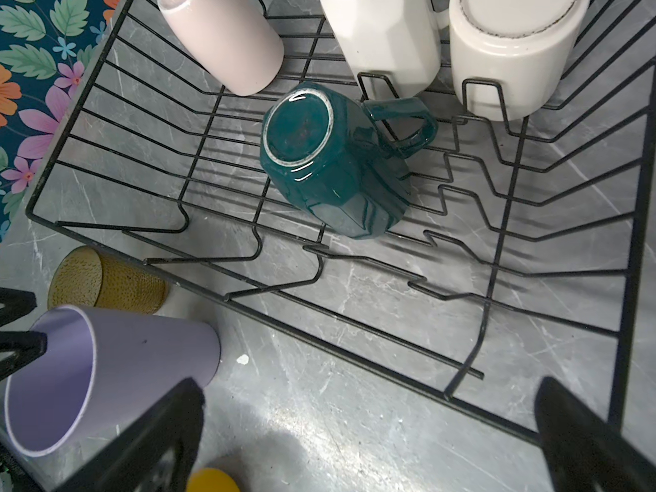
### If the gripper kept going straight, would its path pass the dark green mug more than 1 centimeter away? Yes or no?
Yes.

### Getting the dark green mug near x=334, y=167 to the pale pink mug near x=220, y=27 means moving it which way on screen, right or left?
Left.

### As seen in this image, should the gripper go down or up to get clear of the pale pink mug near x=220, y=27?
Down.

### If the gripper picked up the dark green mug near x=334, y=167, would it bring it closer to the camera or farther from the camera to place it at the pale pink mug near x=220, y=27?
Farther.

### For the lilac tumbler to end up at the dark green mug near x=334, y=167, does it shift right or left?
Right.

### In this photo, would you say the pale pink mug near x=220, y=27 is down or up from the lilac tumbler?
Up.

